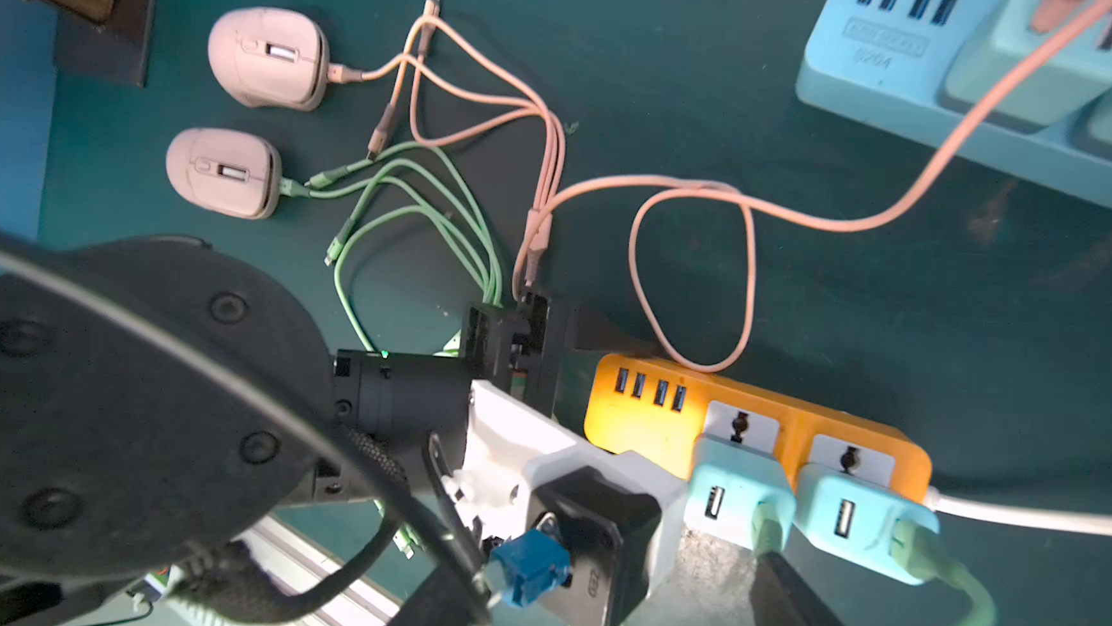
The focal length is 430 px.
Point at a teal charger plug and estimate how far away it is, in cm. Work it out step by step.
Pixel: (848, 518)
Edge pixels: (850, 560), (878, 486)
Span in pixels = sqrt((878 - 850)^2 + (560 - 486)^2) = 79 px
Physical span: about 2.9 cm
Distance = focal length * physical span / span in pixels = 430 * 2.9 / 79 = 15.8 cm
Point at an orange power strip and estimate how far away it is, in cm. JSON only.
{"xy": [656, 403], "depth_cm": 20.7}
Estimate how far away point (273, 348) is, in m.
0.08
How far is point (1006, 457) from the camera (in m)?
0.21
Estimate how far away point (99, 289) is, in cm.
7.1
